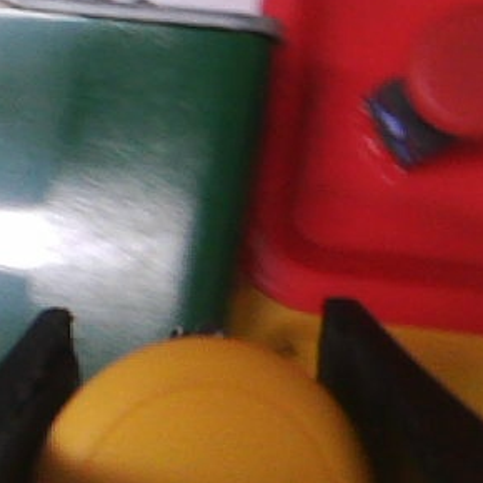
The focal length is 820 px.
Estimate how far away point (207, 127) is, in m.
0.231
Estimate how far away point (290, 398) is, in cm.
8.8
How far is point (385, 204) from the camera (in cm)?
28.7
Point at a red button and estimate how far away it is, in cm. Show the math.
Location: (480, 72)
Opposite edges: (478, 7), (478, 137)
Apparent span = 137 - 7 = 130 px
True span: about 3.5 cm
Distance from the camera = focal length * true span / apparent span = 820 * 3.5 / 130 = 22.1 cm
